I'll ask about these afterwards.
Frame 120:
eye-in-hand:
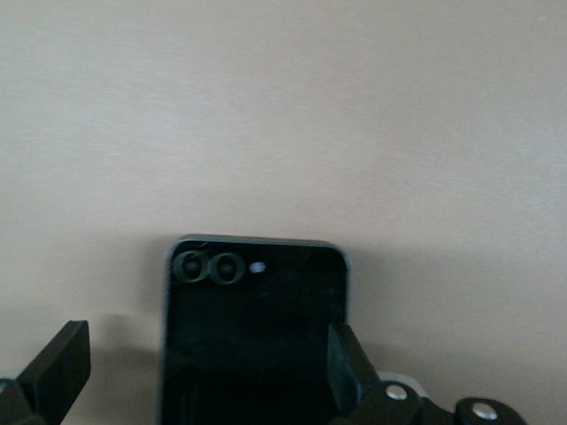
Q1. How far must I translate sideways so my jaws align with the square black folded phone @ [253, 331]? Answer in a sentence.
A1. Measured left/right from the fingertips, the square black folded phone @ [253, 331] sits 1.7 cm right.

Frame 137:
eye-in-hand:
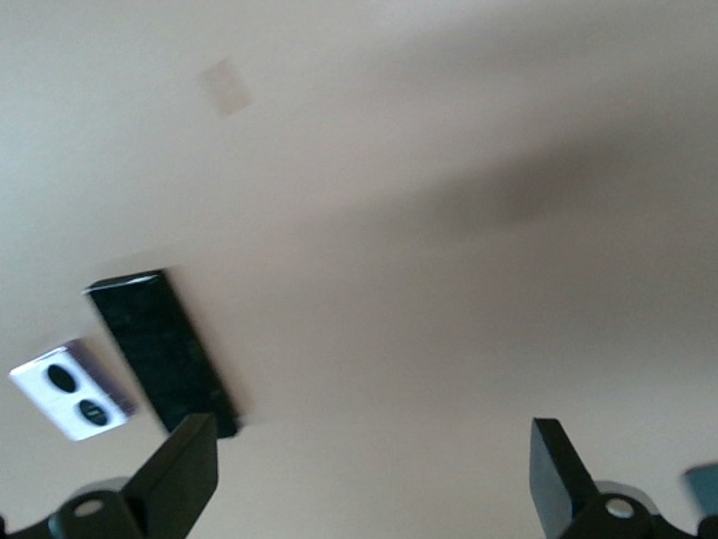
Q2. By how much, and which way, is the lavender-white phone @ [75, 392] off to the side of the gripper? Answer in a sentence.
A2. The lateral shift required before the jaws line up with the lavender-white phone @ [75, 392] is 27.9 cm left.

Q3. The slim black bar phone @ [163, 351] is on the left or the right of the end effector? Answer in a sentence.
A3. To grasp the slim black bar phone @ [163, 351], the jaws have to slide left.

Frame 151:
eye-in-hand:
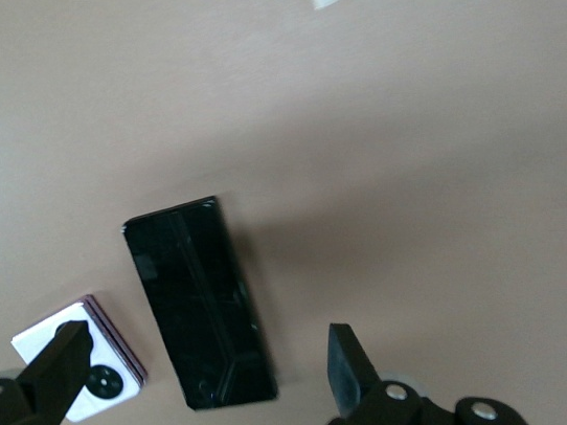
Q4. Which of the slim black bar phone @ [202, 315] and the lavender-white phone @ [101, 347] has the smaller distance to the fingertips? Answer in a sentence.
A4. If you compare the slim black bar phone @ [202, 315] and the lavender-white phone @ [101, 347], the one nearest the gripper jaws is the slim black bar phone.

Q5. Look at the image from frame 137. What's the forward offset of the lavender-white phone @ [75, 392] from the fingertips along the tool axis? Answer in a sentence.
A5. Only counting the approach direction, the lavender-white phone @ [75, 392] is forward of the fingertip plane by 28.4 cm.

